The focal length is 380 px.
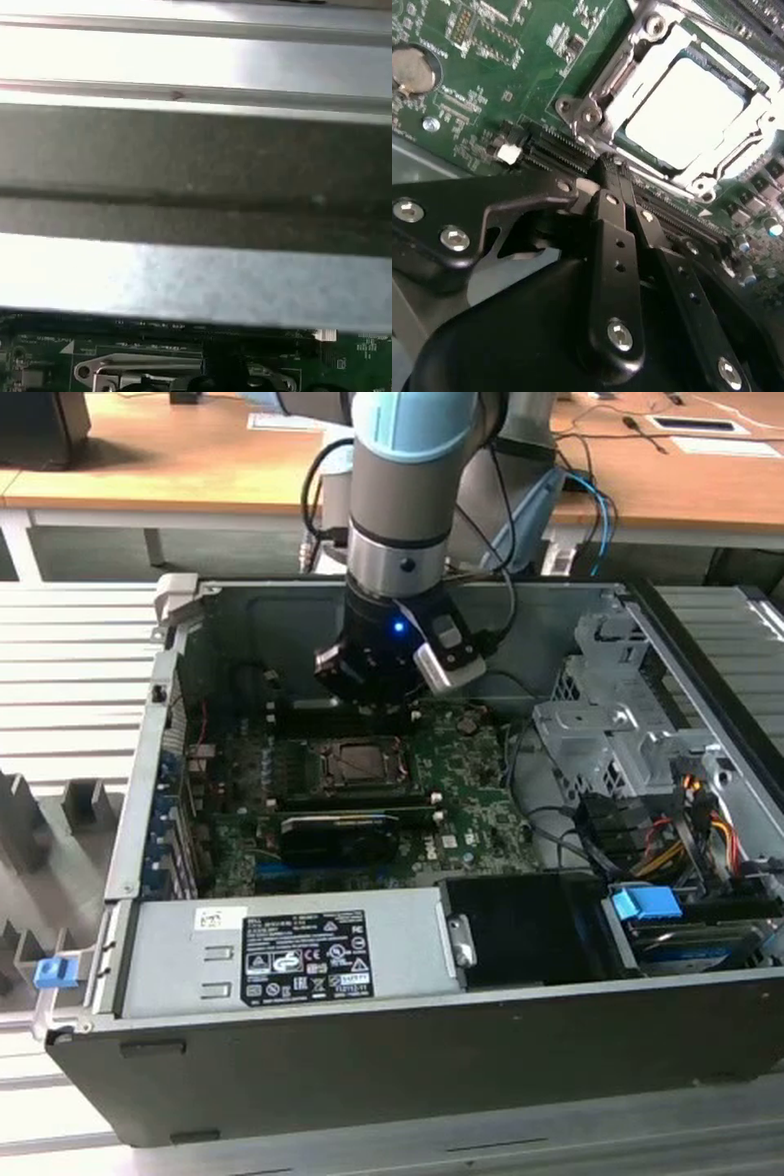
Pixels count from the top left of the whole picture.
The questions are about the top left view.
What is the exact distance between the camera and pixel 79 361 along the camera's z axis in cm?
17.5

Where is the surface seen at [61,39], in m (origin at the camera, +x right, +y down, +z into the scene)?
(-0.078, -0.090, 0.223)

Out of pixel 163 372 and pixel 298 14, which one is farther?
pixel 298 14

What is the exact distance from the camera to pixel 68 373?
0.175 metres

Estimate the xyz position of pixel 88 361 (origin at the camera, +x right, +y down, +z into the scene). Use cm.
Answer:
(-5.0, 7.7, 17.4)

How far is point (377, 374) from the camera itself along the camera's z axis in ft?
0.567

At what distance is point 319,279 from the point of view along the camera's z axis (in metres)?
0.034

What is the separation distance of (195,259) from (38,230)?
0.014m

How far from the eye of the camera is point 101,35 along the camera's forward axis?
0.223 meters

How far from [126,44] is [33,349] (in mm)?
169

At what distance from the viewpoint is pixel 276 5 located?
0.223 m

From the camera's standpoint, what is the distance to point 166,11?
0.734 ft

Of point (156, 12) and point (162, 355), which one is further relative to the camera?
point (156, 12)

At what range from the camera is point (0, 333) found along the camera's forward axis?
6.78 inches

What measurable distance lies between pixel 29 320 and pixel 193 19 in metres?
0.183

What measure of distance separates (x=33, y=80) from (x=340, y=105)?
174 mm

